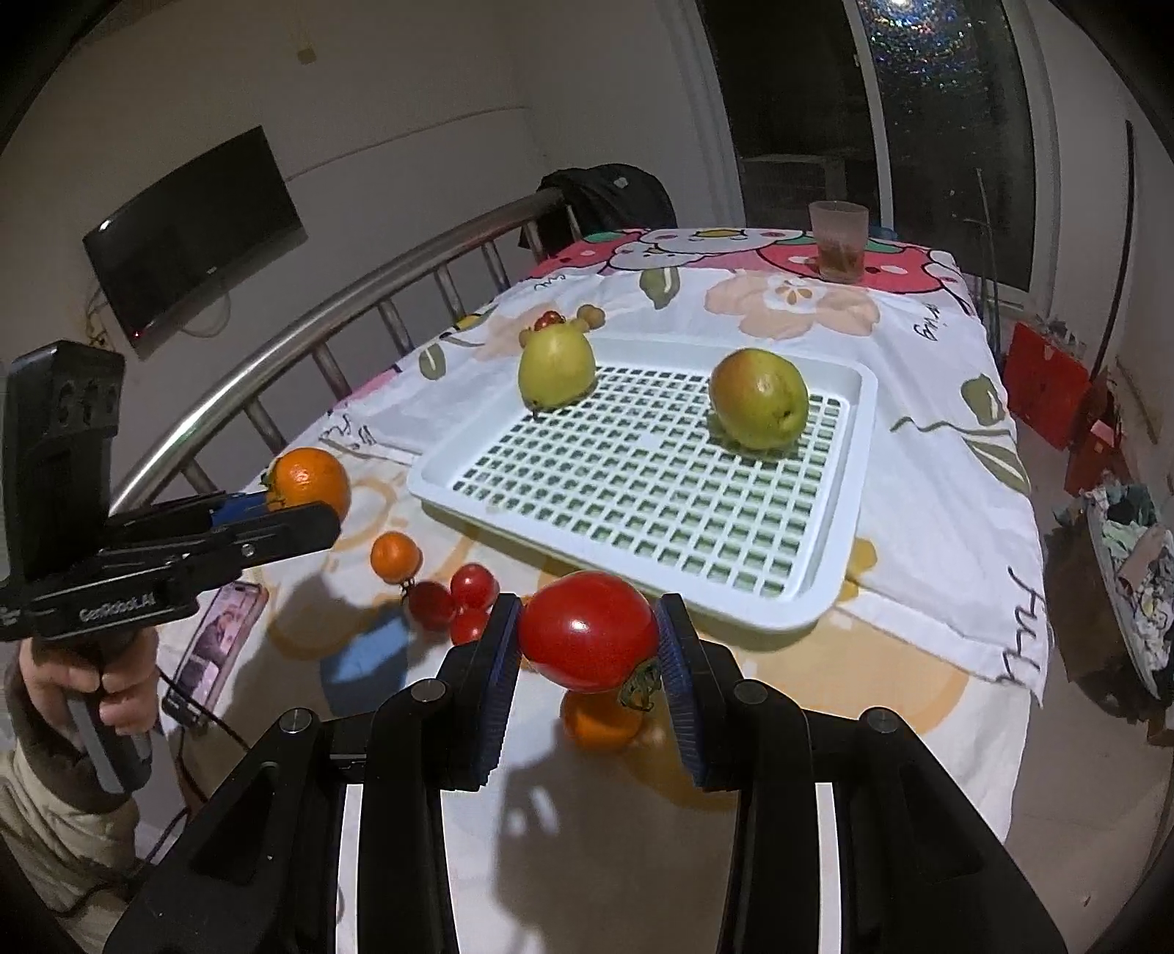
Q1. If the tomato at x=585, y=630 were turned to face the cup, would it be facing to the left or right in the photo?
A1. Right

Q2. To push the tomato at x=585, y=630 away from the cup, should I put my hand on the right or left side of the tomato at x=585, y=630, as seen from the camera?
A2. Right

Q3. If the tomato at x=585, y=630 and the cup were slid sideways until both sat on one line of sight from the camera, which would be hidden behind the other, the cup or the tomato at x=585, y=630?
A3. The cup

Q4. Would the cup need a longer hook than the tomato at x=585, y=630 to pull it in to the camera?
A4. Yes

